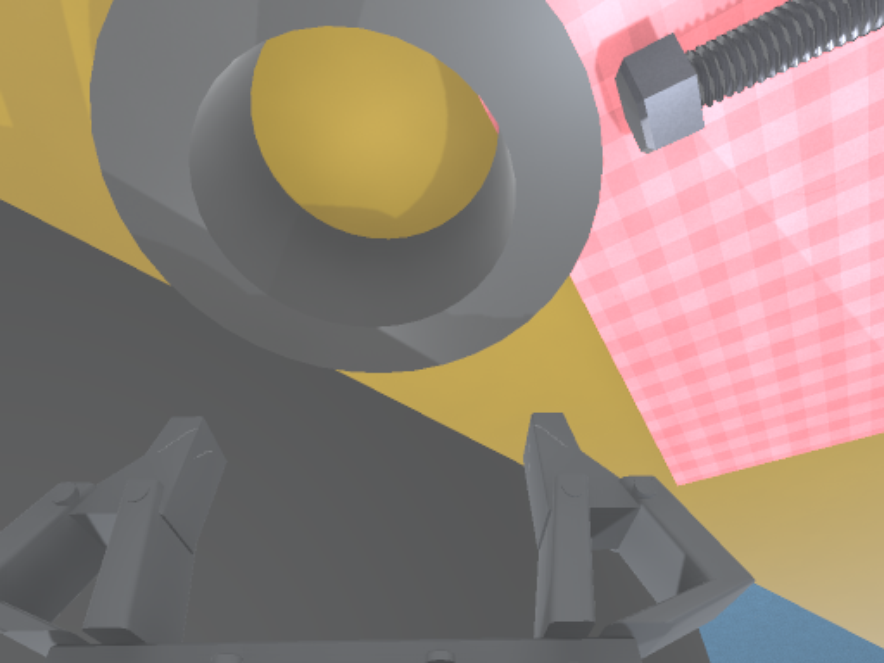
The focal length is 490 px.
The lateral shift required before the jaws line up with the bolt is 0.09 meters right.
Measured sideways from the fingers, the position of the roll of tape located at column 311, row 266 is 0.02 meters left.
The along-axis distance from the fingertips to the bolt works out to 0.06 meters.
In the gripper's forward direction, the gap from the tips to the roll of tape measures 0.05 meters.
